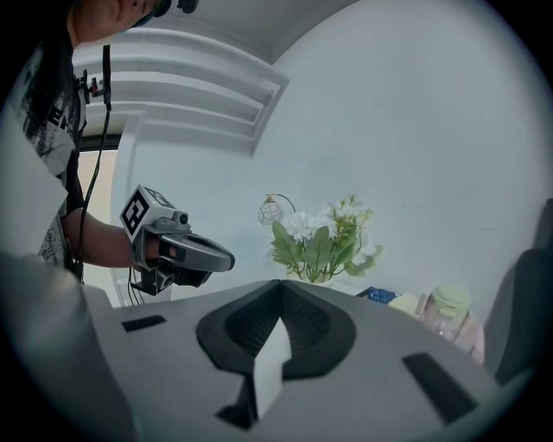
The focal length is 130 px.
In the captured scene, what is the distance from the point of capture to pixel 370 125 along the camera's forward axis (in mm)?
367

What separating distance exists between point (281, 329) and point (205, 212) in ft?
2.872

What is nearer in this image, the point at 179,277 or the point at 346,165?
the point at 179,277

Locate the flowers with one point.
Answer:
[321, 237]

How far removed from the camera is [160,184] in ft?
2.226

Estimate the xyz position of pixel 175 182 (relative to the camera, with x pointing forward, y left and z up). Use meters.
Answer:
(0.745, 0.710, 0.251)

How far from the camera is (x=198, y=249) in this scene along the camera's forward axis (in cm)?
15.1

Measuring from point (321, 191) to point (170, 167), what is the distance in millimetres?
981

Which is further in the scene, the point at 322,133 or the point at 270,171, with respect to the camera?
the point at 270,171

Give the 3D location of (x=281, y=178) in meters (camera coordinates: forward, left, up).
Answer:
(0.788, -0.015, 0.253)

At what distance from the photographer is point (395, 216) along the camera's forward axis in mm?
341

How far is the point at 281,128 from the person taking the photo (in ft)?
2.519

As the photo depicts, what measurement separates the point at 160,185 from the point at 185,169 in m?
0.205

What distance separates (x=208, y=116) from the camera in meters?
0.841

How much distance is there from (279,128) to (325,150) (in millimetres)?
442

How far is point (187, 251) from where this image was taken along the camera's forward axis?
0.144 metres

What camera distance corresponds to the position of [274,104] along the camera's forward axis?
2.663 feet

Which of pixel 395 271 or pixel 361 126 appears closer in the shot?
pixel 395 271
